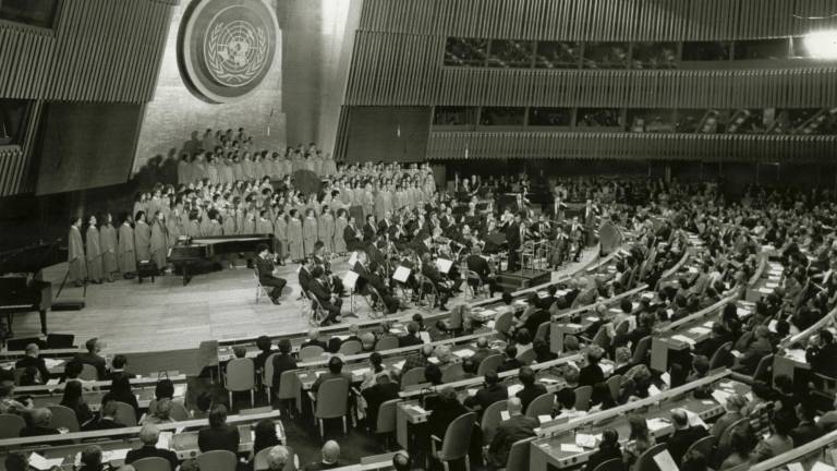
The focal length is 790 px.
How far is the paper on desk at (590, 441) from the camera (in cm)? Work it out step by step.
Endpoints: (575, 440), (601, 440)
Real size ≈ 22.5 cm
Size in the image = 601 − 575 = 26 px
Distance = focal length × real size ÷ size in the image = 790 × 22.5 ÷ 26 = 683.7 cm
